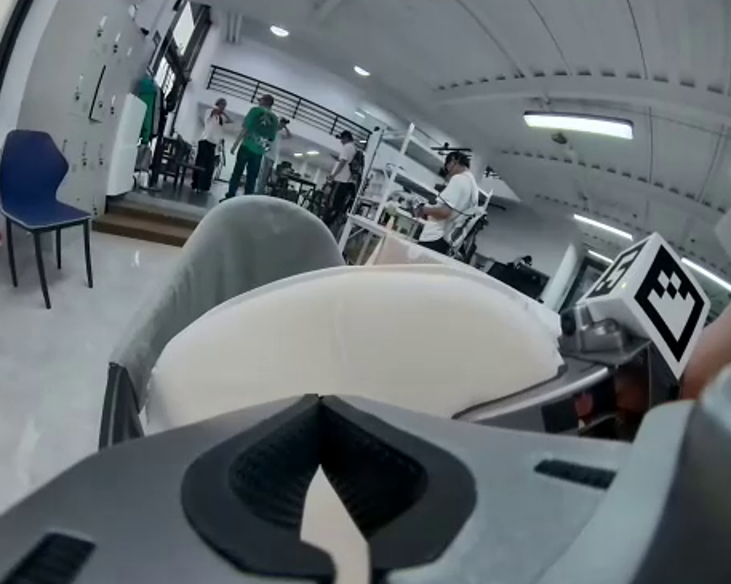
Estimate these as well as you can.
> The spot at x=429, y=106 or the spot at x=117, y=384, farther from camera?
The spot at x=429, y=106
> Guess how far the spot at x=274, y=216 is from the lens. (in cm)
About 40.8 cm
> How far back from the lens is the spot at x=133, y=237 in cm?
About 151.0 cm
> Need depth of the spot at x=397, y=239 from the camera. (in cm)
About 82.8 cm
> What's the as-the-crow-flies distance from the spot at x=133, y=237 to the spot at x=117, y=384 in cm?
About 234.6 cm
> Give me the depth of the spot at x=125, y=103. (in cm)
About 104.2 cm
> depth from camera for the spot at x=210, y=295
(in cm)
About 34.1 cm
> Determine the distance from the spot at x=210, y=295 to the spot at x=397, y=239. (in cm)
About 63.6 cm
